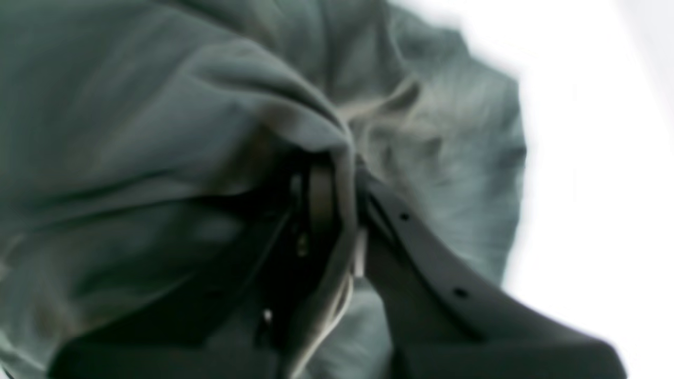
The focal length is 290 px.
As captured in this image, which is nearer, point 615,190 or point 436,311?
point 436,311

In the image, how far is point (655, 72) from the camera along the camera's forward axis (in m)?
0.256

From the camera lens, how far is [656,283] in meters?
0.275

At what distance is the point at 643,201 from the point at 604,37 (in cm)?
15.3

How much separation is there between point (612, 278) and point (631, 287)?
1.15 inches

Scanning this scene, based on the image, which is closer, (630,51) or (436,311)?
(436,311)

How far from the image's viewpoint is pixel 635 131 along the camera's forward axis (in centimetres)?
25.3

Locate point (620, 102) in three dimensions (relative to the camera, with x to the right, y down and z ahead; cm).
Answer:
(24.4, -7.6, 24.6)

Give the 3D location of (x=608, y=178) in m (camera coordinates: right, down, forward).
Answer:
(0.236, -0.010, 0.248)

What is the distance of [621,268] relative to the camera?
0.857ft

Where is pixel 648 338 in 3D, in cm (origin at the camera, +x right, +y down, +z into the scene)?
(30.8, 14.7, 27.8)

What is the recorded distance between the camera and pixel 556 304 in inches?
9.44

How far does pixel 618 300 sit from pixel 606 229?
7.3 centimetres

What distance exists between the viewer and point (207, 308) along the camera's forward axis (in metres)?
0.053

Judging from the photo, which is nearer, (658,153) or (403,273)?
(403,273)

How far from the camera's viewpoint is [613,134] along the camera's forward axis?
0.246 meters

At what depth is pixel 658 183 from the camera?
0.872 feet

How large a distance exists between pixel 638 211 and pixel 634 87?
0.112m

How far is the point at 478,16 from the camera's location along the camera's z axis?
20.6cm

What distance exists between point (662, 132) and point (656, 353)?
221 millimetres

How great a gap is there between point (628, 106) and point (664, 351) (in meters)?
0.253
